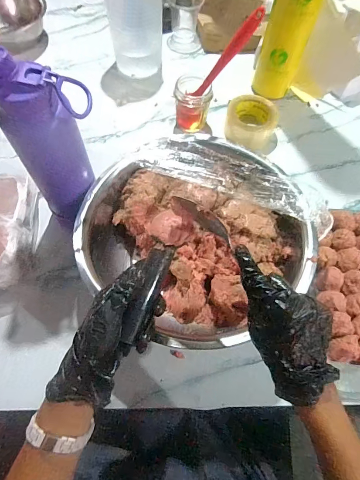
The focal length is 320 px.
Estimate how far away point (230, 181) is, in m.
0.465
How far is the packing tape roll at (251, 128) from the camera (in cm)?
67.5
